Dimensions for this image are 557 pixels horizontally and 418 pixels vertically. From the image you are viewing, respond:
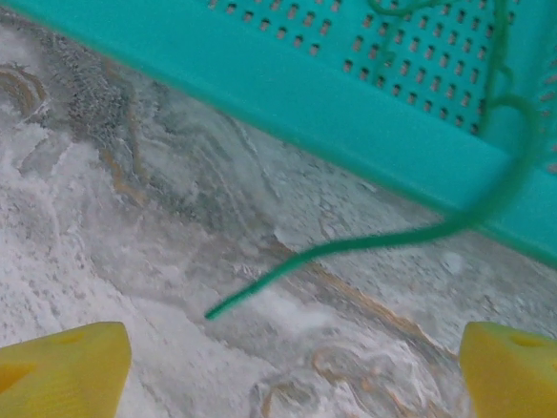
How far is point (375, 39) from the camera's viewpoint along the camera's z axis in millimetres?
187

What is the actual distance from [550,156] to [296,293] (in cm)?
12.6

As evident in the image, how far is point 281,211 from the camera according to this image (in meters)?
0.168

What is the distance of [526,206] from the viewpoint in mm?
66

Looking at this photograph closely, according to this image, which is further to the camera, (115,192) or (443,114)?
(443,114)

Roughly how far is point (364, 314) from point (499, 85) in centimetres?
13.7

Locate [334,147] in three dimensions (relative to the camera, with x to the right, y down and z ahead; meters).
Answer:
(0.010, -0.011, 0.065)

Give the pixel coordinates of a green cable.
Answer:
(361, 245)

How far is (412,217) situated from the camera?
0.577 ft

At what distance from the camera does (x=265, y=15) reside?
0.182 m

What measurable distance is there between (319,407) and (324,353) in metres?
0.022

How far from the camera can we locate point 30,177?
0.516 ft

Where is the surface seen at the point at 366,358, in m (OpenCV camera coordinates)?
(0.038, 0.065, 0.161)

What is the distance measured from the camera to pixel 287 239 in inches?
6.55

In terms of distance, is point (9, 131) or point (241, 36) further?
point (9, 131)

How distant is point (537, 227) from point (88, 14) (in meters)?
0.088

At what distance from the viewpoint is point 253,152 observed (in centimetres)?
17.2

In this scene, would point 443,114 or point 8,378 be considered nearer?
point 8,378
